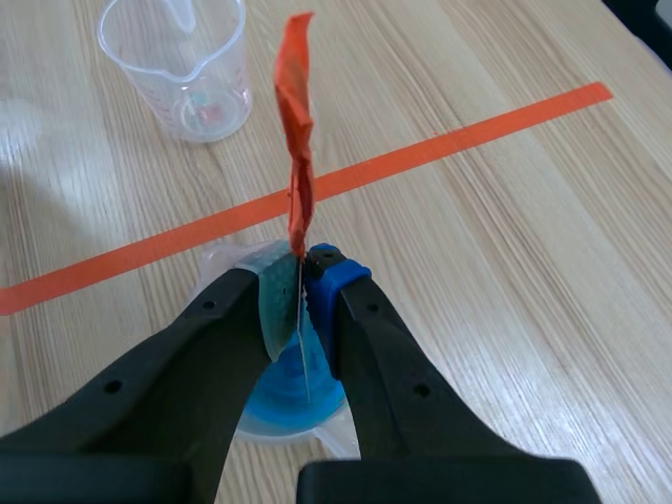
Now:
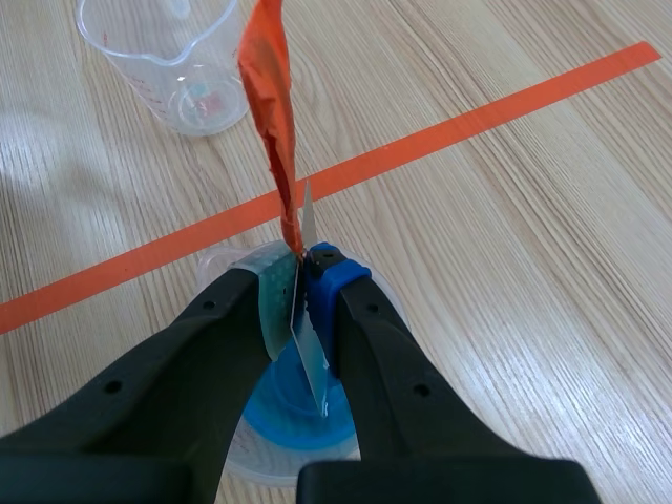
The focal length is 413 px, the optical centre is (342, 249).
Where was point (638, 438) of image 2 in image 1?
[571, 424]
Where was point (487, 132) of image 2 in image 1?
[459, 154]
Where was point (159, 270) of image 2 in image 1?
[157, 263]
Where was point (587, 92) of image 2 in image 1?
[547, 123]
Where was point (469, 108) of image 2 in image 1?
[444, 130]
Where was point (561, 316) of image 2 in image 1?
[513, 318]
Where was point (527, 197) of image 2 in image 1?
[490, 213]
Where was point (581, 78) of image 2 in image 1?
[543, 110]
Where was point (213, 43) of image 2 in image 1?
[220, 63]
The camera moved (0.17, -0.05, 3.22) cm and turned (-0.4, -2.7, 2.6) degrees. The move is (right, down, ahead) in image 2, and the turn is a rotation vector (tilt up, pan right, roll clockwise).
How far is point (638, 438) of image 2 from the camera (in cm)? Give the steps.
Match in image 1: (571, 424)
Lens distortion: small
With the camera's turn undone = (571, 424) rotated by (0.4, 2.7, -2.6) degrees = (604, 414)
Shift in x = 604 − 638 = -34 px
Pixels from centre = 604 − 342 = 262 px
Depth = (focal length × move right − pixels from centre × move ahead) ÷ shift = (413 × 0.17 − 262 × 3.22) ÷ (-34) = (70.21 − 843.64) ÷ (-34) = -773.43 ÷ (-34) = 22.7 cm
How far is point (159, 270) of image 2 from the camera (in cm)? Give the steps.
Match in image 1: (157, 263)
Lens distortion: small
With the camera's turn undone = (157, 263) rotated by (0.4, 2.7, -2.6) degrees = (181, 268)
Shift in x = 181 − 159 = 22 px
Pixels from centre = 181 − 342 = -161 px
Depth = (focal length × move right − pixels from centre × move ahead) ÷ shift = (413 × 0.17 − (-161) × 3.22) ÷ 22 = (70.21 − (-518.42)) ÷ 22 = 588.63 ÷ 22 = 26.8 cm
